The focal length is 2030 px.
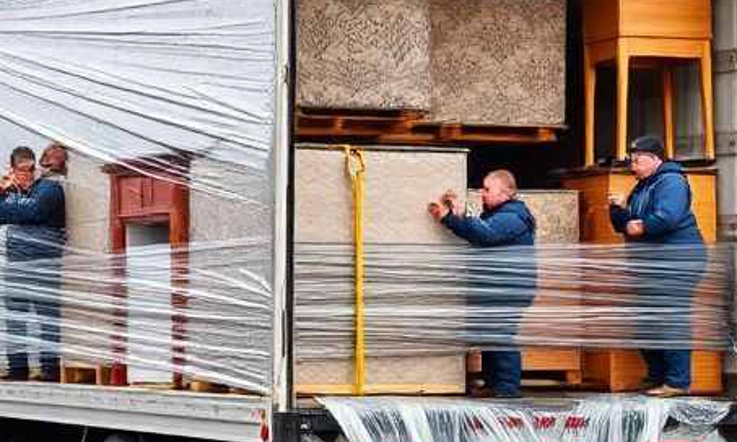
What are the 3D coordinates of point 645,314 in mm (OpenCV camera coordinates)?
(1338, 453, 9864)

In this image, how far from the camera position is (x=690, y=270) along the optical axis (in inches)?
390

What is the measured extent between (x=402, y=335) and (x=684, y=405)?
1.41 metres

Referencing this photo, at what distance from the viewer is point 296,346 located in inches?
353

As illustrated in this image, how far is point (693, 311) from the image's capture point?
9.92 metres

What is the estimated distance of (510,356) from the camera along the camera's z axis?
9640 millimetres

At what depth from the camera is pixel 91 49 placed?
10.4 meters

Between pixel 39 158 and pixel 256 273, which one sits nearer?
pixel 256 273

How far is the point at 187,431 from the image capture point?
921 cm

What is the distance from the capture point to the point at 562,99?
10.7 meters

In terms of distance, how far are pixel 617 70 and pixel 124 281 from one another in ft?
9.10

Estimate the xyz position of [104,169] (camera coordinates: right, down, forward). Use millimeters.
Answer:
(-1343, -261, 10323)

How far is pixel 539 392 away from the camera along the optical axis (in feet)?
33.2

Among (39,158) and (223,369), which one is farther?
(39,158)

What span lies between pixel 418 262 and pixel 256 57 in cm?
122

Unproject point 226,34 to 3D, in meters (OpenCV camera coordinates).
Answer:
(-0.64, -0.84, 9.15)

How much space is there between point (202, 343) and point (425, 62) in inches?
70.5

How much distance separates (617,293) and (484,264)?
0.79m

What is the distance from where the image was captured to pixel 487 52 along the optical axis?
10500 mm

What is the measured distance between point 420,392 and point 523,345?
1.96 ft
